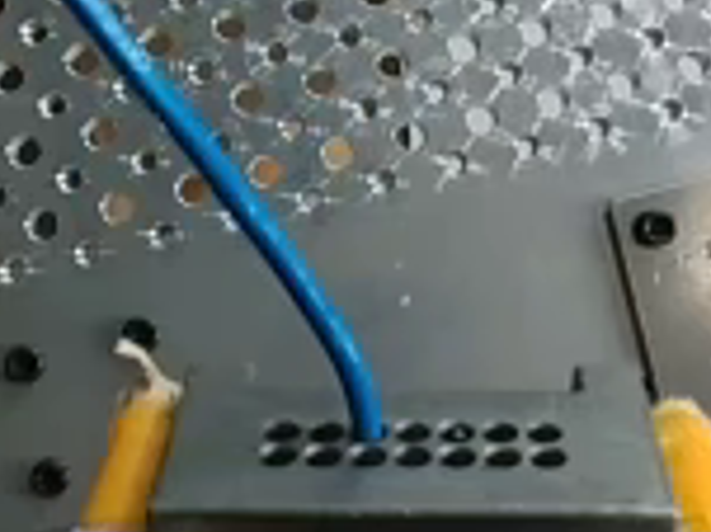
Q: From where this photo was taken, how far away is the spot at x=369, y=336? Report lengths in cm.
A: approximately 37.6 cm
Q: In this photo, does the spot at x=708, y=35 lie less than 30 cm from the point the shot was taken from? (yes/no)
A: no
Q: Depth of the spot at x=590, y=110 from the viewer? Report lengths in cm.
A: approximately 37.8 cm
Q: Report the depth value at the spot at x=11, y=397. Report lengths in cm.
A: approximately 37.3 cm
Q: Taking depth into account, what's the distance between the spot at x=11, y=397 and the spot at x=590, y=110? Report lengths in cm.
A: approximately 17.1 cm
